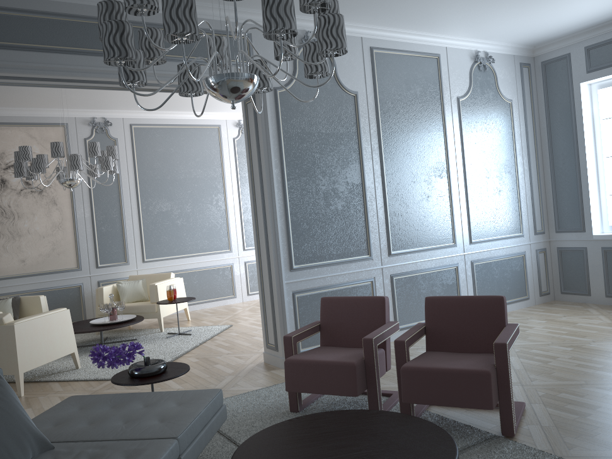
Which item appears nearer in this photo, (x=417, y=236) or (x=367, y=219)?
(x=367, y=219)

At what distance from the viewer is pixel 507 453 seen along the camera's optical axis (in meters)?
2.53

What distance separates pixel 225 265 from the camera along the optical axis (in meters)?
8.01

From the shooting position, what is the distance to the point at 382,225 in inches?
192

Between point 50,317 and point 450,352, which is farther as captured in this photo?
point 50,317

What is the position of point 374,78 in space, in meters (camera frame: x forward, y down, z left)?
(4.87, -1.32, -0.60)

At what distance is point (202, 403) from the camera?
2.51m

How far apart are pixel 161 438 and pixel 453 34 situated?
14.9 feet

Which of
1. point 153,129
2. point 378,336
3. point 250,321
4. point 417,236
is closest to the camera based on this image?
point 378,336

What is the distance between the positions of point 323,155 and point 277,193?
541 mm

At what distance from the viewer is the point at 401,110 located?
16.5 feet

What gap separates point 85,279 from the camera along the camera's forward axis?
7.01m

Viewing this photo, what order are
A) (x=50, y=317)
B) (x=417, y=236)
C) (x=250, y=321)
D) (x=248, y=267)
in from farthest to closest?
(x=248, y=267) > (x=250, y=321) > (x=417, y=236) > (x=50, y=317)

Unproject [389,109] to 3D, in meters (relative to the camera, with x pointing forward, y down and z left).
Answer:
(4.95, -1.07, -0.74)

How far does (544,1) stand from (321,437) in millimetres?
4025

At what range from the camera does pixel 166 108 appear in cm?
734

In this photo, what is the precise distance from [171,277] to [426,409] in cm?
438

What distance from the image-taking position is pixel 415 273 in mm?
5045

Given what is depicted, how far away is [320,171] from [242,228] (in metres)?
3.78

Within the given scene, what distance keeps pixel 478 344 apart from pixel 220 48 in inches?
81.6

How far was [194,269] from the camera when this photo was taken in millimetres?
7758

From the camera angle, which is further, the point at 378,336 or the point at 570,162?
the point at 570,162

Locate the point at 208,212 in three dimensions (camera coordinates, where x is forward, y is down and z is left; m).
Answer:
(7.90, -0.25, 1.37)
